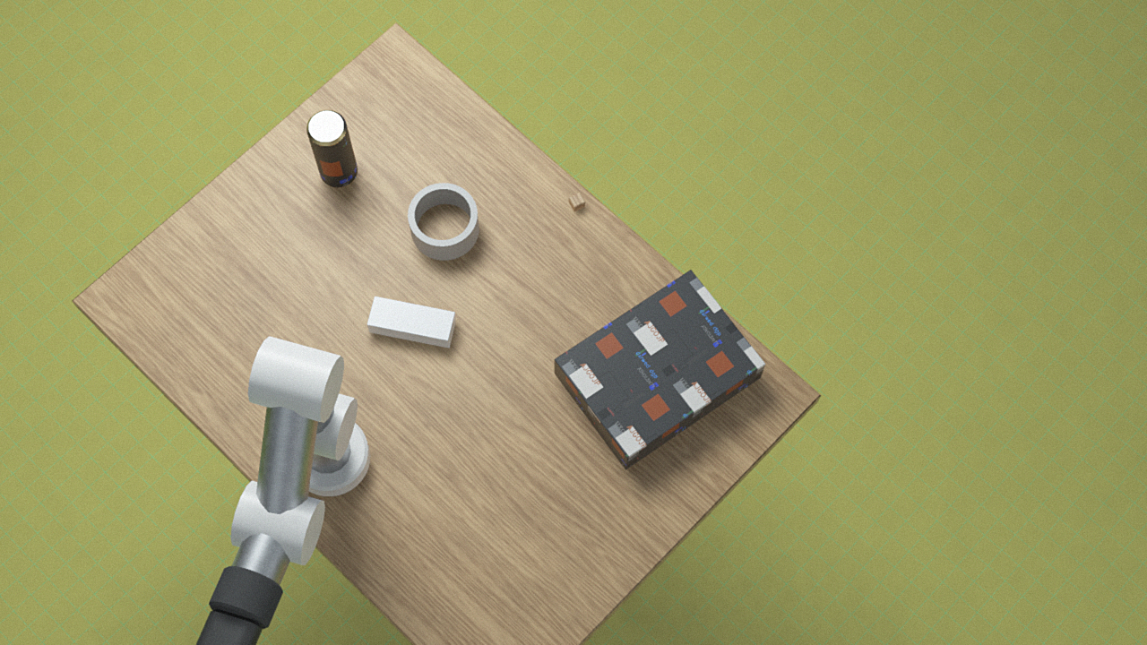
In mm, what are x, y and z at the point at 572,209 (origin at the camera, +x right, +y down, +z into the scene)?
(-2, -156, 2268)

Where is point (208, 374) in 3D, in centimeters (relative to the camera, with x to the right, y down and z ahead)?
(-48.3, 6.8, 217.8)

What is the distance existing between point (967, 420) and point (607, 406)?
1.159 m

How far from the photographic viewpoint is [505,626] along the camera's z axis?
206.1 centimetres

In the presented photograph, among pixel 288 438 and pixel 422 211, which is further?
pixel 422 211

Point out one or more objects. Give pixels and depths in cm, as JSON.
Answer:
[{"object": "can", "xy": [332, 148], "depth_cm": 216.4}, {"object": "block", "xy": [411, 322], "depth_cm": 217.5}]

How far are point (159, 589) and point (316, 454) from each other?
1040 millimetres

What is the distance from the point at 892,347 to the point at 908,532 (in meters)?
0.355

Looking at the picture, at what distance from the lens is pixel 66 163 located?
10.543 feet

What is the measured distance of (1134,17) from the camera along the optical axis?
131.93 inches

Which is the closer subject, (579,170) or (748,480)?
(748,480)

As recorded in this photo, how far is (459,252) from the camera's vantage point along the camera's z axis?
222.6 centimetres

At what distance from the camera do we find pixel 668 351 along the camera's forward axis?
2.134 metres

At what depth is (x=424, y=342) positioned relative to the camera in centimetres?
219.3

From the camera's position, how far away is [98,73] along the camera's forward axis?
328.5 centimetres

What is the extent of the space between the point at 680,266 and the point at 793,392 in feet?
3.264

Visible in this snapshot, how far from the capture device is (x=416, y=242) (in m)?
2.227

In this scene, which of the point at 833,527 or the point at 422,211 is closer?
the point at 422,211
